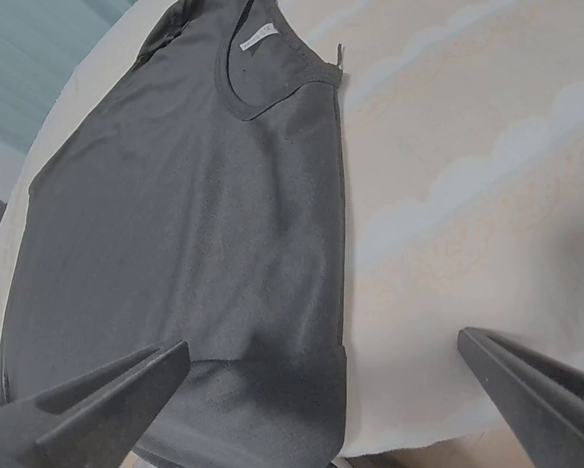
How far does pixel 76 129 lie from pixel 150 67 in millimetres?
233

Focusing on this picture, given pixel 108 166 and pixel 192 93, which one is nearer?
pixel 192 93

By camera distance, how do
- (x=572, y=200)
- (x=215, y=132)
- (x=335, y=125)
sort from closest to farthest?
(x=572, y=200), (x=335, y=125), (x=215, y=132)

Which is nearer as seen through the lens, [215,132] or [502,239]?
[502,239]

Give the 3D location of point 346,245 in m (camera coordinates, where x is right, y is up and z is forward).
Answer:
(0.021, -0.005, 0.116)

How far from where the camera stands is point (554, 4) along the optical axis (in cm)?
8.5

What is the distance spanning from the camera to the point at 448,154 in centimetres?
10.1

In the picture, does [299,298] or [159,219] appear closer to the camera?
[299,298]

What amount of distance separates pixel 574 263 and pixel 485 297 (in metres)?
0.031

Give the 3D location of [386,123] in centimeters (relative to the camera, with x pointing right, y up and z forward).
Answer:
(4.3, 4.9, 12.2)

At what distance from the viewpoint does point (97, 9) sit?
3.794 ft

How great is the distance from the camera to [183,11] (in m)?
0.308

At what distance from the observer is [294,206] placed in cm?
13.0

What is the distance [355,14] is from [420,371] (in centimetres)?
20.4

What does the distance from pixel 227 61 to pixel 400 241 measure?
206mm

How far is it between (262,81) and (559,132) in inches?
6.71

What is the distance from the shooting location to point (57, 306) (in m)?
0.255

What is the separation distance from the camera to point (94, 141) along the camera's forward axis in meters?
0.360

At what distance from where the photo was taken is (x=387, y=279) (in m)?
0.103

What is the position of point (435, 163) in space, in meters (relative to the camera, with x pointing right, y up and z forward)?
(0.055, 0.026, 0.104)

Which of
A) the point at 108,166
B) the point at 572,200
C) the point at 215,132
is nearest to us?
the point at 572,200

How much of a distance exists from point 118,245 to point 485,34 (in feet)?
0.909

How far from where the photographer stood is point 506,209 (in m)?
0.084
